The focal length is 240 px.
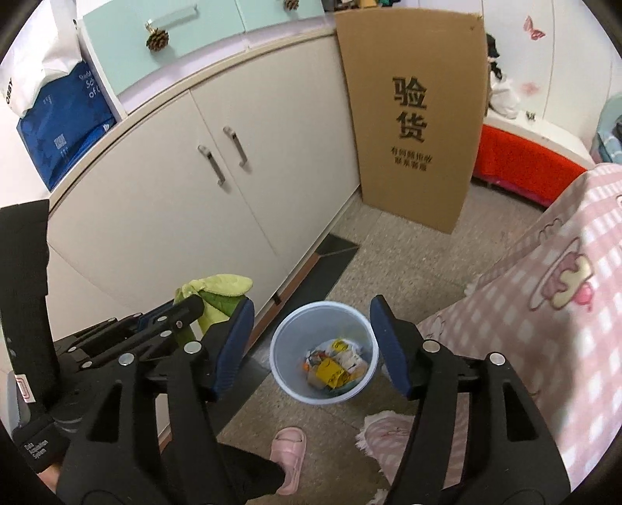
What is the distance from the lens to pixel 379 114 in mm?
691

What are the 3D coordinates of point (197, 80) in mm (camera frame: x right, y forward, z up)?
(-216, 339, 297)

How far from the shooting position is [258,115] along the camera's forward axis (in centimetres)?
49.4

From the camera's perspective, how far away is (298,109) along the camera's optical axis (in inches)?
23.08

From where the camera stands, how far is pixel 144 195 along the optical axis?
13.86 inches

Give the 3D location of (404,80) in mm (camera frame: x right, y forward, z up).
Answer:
(267, 545, 457)

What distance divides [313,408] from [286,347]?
26.0 centimetres

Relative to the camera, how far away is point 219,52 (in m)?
0.425

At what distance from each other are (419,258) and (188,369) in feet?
2.982

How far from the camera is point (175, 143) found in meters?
0.367

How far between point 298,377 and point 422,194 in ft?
2.496

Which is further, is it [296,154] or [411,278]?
[411,278]

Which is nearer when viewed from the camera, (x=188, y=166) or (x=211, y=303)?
(x=211, y=303)

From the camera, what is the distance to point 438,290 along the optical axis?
75.6 cm

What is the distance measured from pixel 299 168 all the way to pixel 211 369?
2.196 ft

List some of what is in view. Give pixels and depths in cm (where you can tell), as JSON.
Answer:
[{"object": "cream cabinet", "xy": [186, 194], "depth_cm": 43.0}, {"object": "green plush", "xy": [218, 289], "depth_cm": 18.9}, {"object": "bin", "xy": [287, 330], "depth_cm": 55.8}, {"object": "tall cardboard box", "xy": [416, 116], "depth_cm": 61.6}, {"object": "pink slipper", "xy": [289, 455]}, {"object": "red bench", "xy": [521, 163]}]

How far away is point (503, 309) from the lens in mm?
123

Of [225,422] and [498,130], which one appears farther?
[498,130]
